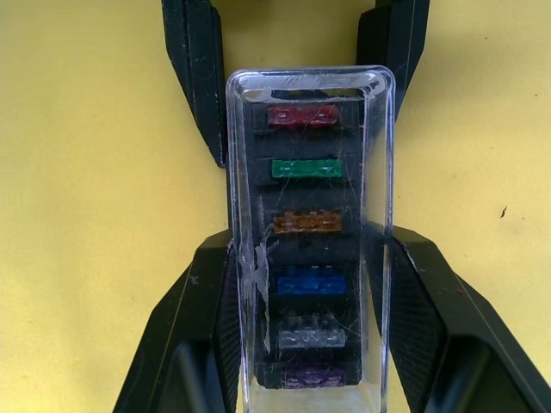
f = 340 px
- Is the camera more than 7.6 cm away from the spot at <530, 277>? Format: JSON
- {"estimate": true}
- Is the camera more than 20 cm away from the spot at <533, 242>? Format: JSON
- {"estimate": false}
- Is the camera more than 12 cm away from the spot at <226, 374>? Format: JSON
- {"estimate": false}
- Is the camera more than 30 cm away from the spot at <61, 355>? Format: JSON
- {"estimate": false}
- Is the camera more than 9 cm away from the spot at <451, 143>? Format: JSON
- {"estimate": true}
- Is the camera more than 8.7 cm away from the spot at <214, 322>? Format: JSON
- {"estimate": false}
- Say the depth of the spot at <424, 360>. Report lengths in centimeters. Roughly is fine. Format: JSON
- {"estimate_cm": 7}
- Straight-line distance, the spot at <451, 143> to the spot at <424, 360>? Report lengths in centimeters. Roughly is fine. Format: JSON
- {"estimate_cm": 8}
